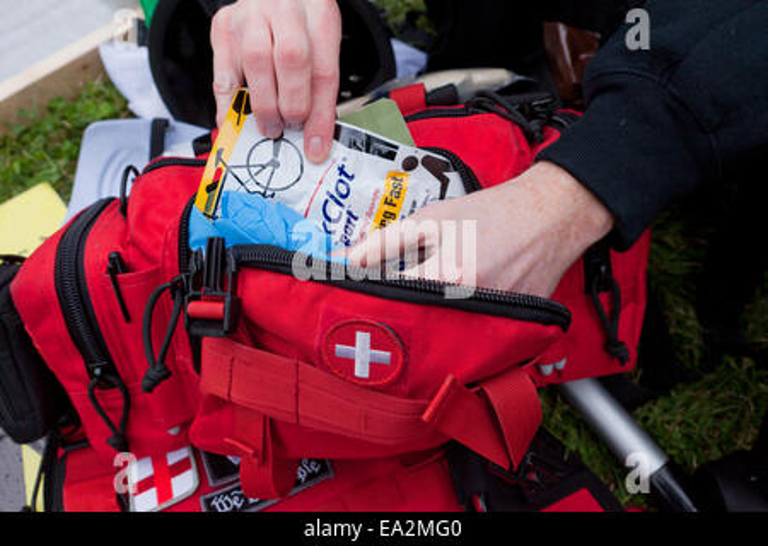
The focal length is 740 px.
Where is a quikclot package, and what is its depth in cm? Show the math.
Location: (333, 183)
Edges: (210, 162), (463, 193)
Apparent size = √((463 − 210)² + (193 − 162)²) = 255 px
Real size ≈ 17.1 cm
Depth = focal length × real size / apparent size = 740 × 17.1 / 255 = 49.6 cm
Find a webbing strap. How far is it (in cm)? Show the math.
Location: (374, 410)
Edges: (203, 376), (535, 430)
Apparent size = √((535 − 203)² + (430 − 376)²) = 336 px
Real size ≈ 21.9 cm
Depth = focal length × real size / apparent size = 740 × 21.9 / 336 = 48.2 cm
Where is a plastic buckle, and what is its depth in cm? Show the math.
Location: (212, 292)
Edges: (209, 336), (214, 238)
Apparent size = √((214 − 209)² + (336 − 238)²) = 98 px
Real size ≈ 6.2 cm
Depth = focal length × real size / apparent size = 740 × 6.2 / 98 = 46.8 cm
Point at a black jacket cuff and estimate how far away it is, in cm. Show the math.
Location: (634, 151)
Edges: (605, 74), (657, 214)
Apparent size = √((657 − 605)² + (214 − 74)²) = 149 px
Real size ≈ 9.7 cm
Depth = focal length × real size / apparent size = 740 × 9.7 / 149 = 48.2 cm
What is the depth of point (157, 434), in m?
0.583
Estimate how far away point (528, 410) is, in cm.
48.9
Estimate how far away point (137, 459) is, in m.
0.603
